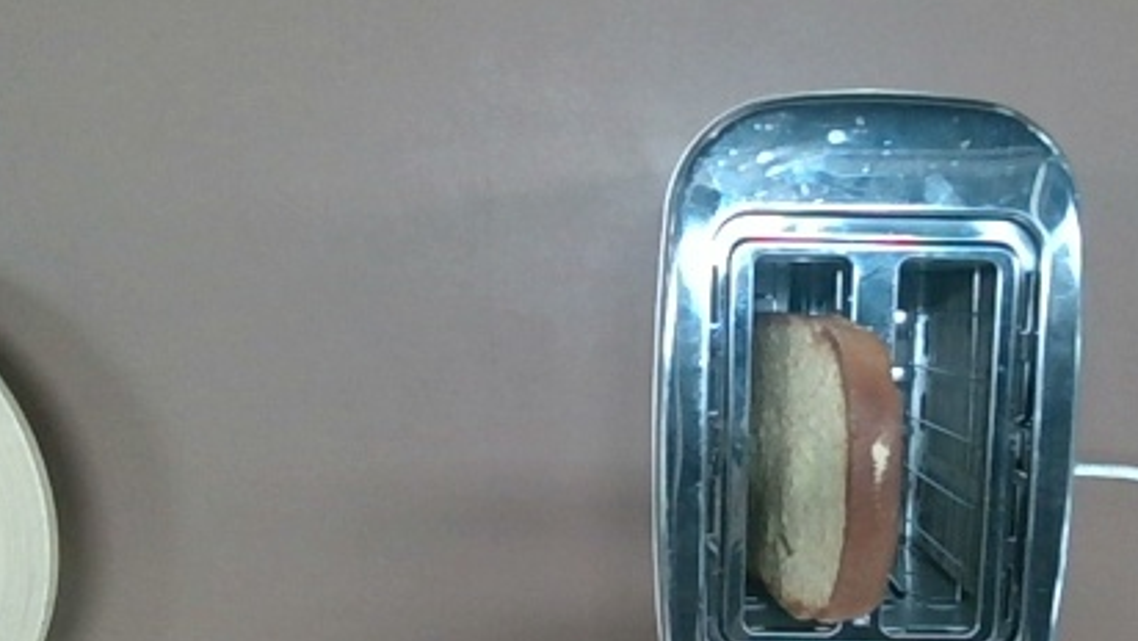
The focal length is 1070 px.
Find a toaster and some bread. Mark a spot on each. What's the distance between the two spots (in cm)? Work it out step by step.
Toaster: pixel (918, 216), depth ≈ 37.5 cm
Bread: pixel (827, 407), depth ≈ 35.4 cm
Offset across the image ≈ 7.7 cm
Depth offset = 37.5 − 35.4 = 2.1 cm
Distance = √(offset across the image² + depth offset²) = √(7.7² + 2.1²) = 8.0 cm
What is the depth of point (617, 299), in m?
0.561
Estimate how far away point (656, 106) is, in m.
0.547
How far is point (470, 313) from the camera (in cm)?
56.1
